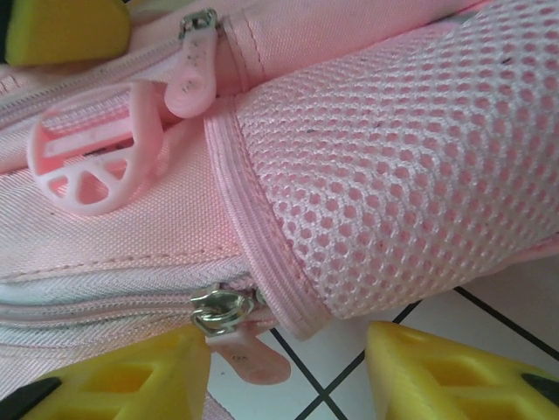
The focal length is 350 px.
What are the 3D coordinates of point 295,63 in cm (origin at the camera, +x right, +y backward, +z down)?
(0.5, -10.8, -4.7)

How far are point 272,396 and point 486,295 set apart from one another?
139mm

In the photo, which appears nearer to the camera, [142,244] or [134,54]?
[142,244]

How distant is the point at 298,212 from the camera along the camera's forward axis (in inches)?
3.07

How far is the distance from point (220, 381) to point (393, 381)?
181 mm

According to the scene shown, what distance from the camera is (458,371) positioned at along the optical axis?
0.231 feet

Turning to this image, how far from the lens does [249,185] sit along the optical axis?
85mm

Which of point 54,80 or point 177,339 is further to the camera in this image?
point 54,80

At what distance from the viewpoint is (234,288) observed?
0.084 metres

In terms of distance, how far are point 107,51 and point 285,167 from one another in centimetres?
8.5

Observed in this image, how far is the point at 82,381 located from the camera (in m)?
0.063

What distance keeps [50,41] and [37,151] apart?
0.036 meters

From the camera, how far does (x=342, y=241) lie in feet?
0.246

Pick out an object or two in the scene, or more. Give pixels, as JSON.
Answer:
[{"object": "mesh side pocket", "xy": [393, 175]}, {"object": "ring-shaped pink tag", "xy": [87, 166]}]

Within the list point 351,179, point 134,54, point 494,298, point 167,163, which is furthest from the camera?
point 494,298

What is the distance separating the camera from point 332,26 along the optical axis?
4.13 inches

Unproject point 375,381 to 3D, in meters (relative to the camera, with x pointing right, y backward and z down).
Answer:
(0.024, -0.086, 0.042)

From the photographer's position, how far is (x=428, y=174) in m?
0.073
